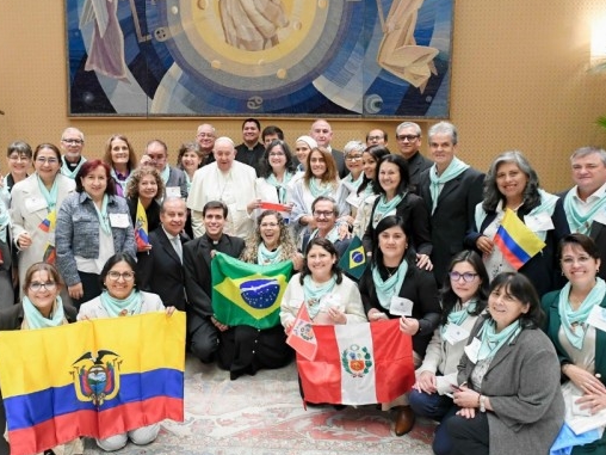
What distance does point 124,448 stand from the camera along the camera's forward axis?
311 centimetres

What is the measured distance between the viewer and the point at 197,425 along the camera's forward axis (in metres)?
3.38

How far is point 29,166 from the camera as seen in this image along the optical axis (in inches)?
175

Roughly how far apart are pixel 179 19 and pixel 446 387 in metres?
5.10

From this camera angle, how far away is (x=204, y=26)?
622 cm

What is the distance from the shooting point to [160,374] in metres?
3.13

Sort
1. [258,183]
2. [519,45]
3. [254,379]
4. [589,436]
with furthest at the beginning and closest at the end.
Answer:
[519,45] > [258,183] > [254,379] > [589,436]

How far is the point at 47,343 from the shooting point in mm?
2856

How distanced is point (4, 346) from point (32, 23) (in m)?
4.98

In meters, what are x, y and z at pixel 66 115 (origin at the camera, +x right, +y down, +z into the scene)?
(-2.92, -1.38, 6.40)

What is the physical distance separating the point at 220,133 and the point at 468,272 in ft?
13.6

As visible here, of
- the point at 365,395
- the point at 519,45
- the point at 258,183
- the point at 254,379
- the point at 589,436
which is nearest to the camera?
the point at 589,436

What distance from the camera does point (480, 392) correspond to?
2.85 m

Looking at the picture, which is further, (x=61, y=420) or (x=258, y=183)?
(x=258, y=183)

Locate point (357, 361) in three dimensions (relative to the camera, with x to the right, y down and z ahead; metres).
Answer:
(0.33, 0.82, 3.35)

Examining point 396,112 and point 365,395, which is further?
point 396,112

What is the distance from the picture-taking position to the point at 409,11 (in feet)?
19.9

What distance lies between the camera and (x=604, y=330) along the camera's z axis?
110 inches

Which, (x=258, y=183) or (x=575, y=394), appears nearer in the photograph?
(x=575, y=394)

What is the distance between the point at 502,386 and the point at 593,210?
4.26 feet

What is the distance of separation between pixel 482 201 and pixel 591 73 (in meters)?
3.59

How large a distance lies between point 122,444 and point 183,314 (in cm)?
82

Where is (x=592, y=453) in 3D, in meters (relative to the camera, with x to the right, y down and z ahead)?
(1.42, 1.11, 2.77)
